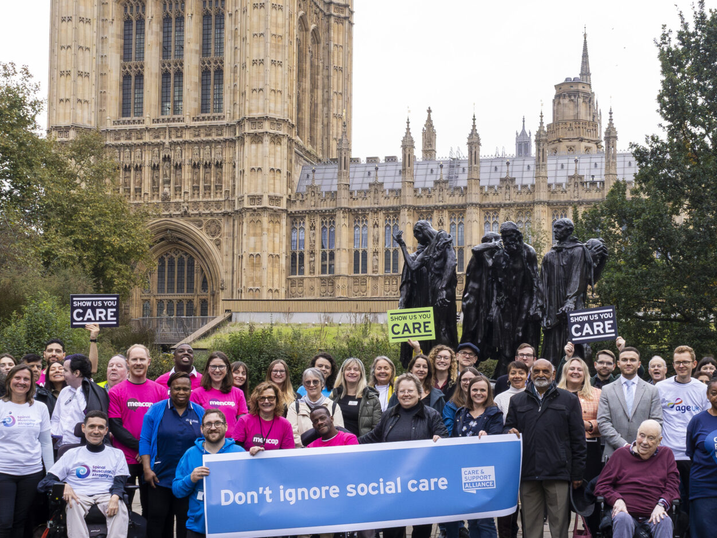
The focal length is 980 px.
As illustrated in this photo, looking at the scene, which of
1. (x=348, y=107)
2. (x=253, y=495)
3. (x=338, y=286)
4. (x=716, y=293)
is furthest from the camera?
(x=348, y=107)

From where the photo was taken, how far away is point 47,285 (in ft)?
111

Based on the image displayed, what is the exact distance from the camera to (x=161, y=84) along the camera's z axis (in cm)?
5635

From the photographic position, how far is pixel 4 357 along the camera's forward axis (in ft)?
32.4

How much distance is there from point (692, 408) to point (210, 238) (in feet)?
154

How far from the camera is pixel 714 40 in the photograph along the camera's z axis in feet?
75.7

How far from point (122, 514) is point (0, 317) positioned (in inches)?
1004

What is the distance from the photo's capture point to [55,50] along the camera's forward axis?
2217 inches

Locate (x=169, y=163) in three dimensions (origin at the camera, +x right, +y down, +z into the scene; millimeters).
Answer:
(-10134, -5594, 54669)

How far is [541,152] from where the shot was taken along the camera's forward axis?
184 ft

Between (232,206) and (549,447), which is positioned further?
(232,206)

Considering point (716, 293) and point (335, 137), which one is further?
point (335, 137)

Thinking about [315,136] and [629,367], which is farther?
[315,136]

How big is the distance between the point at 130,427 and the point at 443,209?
45.5 metres

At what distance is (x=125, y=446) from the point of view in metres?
8.69

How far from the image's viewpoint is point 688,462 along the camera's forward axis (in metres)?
8.19

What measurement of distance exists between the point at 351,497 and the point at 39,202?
34170 millimetres

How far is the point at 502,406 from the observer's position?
9129mm

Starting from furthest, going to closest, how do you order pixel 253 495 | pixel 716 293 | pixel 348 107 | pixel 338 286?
pixel 348 107 > pixel 338 286 > pixel 716 293 > pixel 253 495

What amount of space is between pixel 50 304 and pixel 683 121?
1741 cm

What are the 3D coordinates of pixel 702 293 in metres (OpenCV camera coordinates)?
(7.87, 0.57, 22.08)

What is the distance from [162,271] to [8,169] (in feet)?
54.2

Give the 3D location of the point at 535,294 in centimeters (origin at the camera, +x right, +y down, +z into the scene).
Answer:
(204, 30, 1122)
